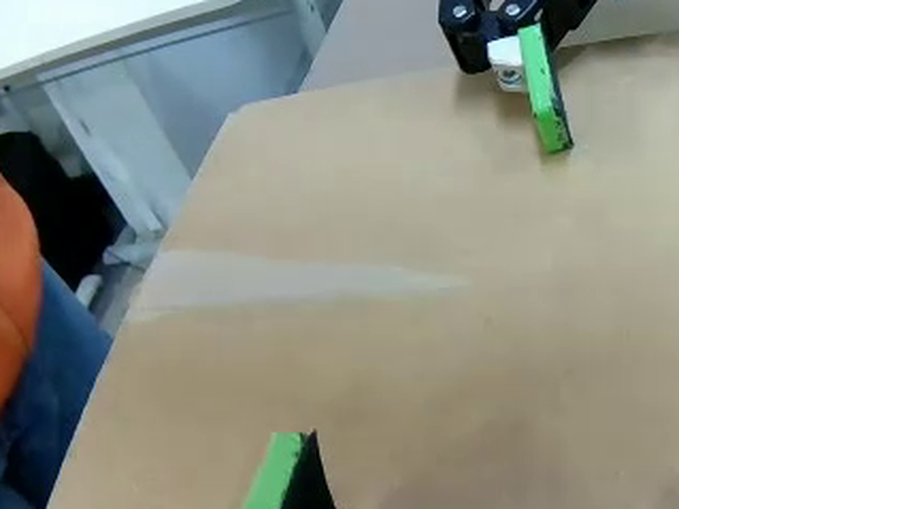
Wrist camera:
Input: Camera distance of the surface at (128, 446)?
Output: I'd estimate 18.7 cm.
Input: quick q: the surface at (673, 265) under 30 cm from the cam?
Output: yes
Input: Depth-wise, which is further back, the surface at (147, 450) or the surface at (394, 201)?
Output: That would be the surface at (394, 201).
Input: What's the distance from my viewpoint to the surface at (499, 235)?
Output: Roughly 22.0 cm from the viewpoint.
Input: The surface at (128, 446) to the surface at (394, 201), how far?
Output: About 11.1 cm, straight-line.
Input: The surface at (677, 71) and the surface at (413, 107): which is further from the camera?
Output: The surface at (413, 107), it's more distant.
